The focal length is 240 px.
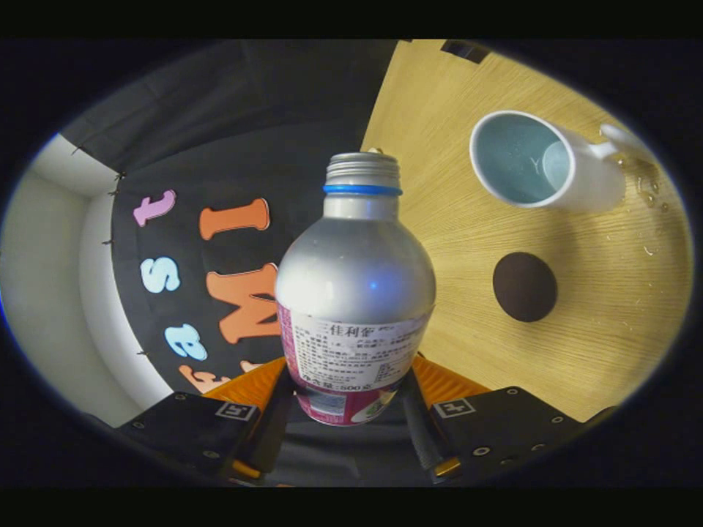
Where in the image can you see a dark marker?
(465, 50)

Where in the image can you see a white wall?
(46, 278)

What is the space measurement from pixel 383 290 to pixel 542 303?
0.547 ft

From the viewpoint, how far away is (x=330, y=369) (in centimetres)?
8.9

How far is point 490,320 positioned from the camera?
22.7 cm

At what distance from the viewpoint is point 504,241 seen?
0.610 feet

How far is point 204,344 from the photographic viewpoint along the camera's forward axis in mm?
679

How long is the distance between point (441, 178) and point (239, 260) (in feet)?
1.993

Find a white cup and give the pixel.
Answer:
(537, 162)

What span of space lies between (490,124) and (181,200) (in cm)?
80.7

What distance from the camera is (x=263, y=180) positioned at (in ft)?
2.069

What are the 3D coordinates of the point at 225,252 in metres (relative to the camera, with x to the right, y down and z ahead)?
(-0.374, -0.042, 0.649)

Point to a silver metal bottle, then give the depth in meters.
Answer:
(355, 271), 0.076 meters

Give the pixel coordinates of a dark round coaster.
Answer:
(524,286)

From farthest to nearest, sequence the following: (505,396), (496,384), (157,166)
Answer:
(157,166), (496,384), (505,396)

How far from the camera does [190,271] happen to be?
2.094 feet

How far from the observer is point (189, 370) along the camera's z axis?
0.684 metres

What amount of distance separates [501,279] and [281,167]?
25.63 inches

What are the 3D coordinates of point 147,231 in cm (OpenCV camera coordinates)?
(-68.8, -13.6, 59.1)

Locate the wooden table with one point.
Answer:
(449, 212)

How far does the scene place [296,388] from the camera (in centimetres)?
11.7

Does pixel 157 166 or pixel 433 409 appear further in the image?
pixel 157 166

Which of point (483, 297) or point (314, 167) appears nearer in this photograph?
point (483, 297)
